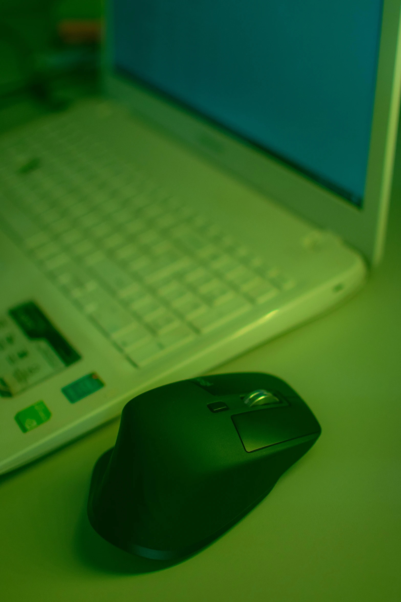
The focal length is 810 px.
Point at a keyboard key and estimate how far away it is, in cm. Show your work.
Position in the image: (220, 315)
Edges: (195, 327), (248, 303)
Apparent size = √((248 − 195)² + (327 − 303)²) = 58 px
Actual size ≈ 3.2 cm
Distance from the camera = focal length × actual size ÷ apparent size = 810 × 3.2 ÷ 58 = 44.7 cm
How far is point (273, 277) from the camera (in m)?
0.472
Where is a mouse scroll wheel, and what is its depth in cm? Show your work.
Position in the image: (260, 398)
Edges: (243, 400), (279, 399)
Apparent size = √((279 − 243)² + (400 − 399)²) = 36 px
Actual size ≈ 1.7 cm
Distance from the camera = focal length × actual size ÷ apparent size = 810 × 1.7 ÷ 36 = 38.2 cm
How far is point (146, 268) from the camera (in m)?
0.487
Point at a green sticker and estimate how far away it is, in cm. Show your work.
Position in the image: (82, 387)
Edges: (65, 395), (100, 379)
Apparent size = √((100 − 65)² + (395 − 379)²) = 38 px
Actual size ≈ 2.0 cm
Distance from the camera = focal length × actual size ÷ apparent size = 810 × 2.0 ÷ 38 = 42.6 cm
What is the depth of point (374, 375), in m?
0.437
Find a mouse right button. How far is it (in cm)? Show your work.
Position in the image: (274, 426)
Edges: (237, 431), (317, 421)
Apparent size = √((317 − 237)² + (431 − 421)²) = 81 px
Actual size ≈ 3.8 cm
Distance from the camera = focal length × actual size ÷ apparent size = 810 × 3.8 ÷ 81 = 38.0 cm
